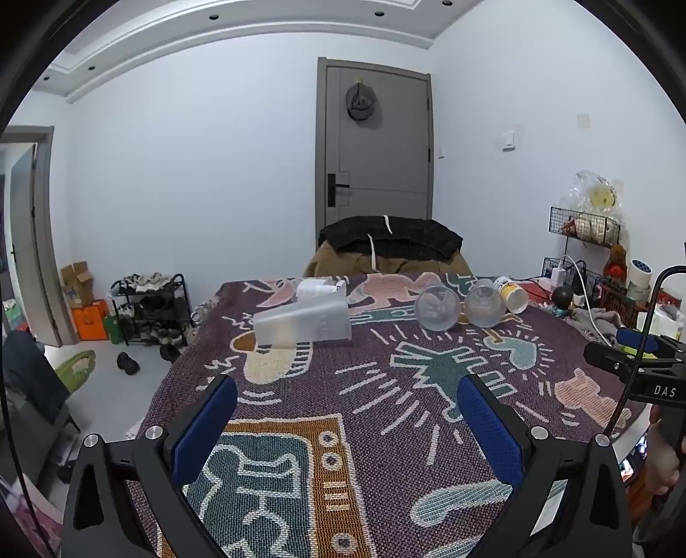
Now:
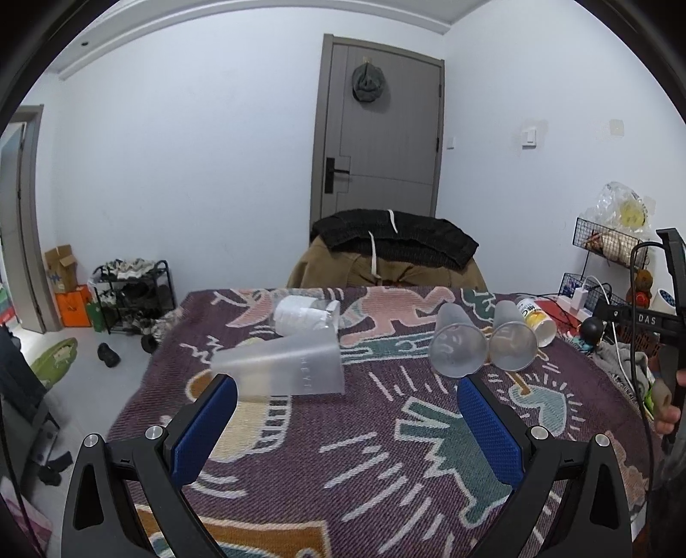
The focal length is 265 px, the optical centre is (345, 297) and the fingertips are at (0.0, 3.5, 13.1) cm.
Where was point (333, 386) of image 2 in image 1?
[343, 334]
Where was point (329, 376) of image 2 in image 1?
[341, 327]
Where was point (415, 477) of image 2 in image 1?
[406, 387]
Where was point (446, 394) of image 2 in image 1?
[430, 340]
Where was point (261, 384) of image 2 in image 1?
[290, 335]
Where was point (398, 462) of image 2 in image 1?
[393, 378]
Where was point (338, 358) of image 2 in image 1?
[347, 316]
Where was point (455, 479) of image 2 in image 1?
[437, 389]
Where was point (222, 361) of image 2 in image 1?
[259, 318]
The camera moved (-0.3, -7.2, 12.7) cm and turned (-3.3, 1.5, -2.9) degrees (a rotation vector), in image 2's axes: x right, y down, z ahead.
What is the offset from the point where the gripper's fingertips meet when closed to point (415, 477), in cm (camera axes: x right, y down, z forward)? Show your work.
Match in image 1: (406, 387)
Lens distortion: too large to triangulate
Depth by eye ≈ 20.8 cm
Right of the camera ≈ 6.8 cm
Down from the camera ≈ 17.5 cm
Offset = (right, down, depth) − fingertips = (6.8, 17.5, 20.8) − (0.0, 3.5, 13.1) = (6.8, 14.0, 7.7) cm
Between the fingers? no
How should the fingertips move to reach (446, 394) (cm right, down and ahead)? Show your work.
Match in image 1: (430, 340)
Lens distortion: too large to triangulate
Depth by eye ≈ 31.5 cm
Right of the camera ≈ 13.4 cm
Down from the camera ≈ 12.8 cm
Offset = (right, down, depth) − fingertips = (13.4, 12.8, 31.5) − (0.0, 3.5, 13.1) = (13.4, 9.3, 18.4) cm
Between the fingers? no
